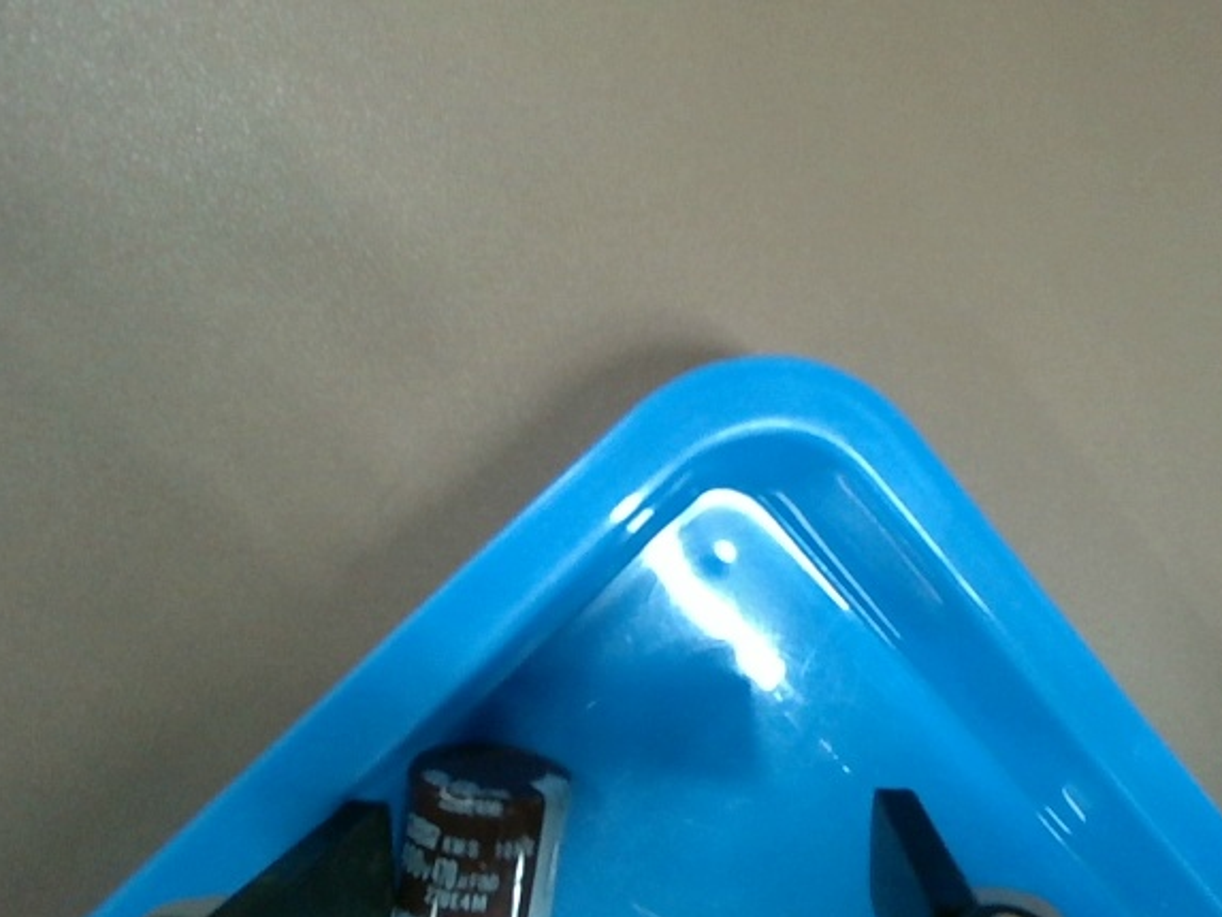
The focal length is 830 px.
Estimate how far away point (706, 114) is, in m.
0.170
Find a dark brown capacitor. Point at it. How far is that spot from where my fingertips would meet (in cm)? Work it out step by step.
Where the fingertips would meet: at (628, 833), depth ~ 16.4 cm
Dark brown capacitor: at (472, 886), depth ~ 13.8 cm
Ahead = object depth - fingertip depth = 13.8 - 16.4 = -2.6 cm
Right of the fingertips ~ -2.5 cm
Down from the fingertips ~ -0.1 cm
Total distance = sqrt(ahead**2 + right**2 + down**2) = sqrt((-2.6)**2 + (-2.5)**2 + (-0.1)**2) = 3.6 cm
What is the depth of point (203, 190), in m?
0.148
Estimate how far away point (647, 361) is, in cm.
17.1
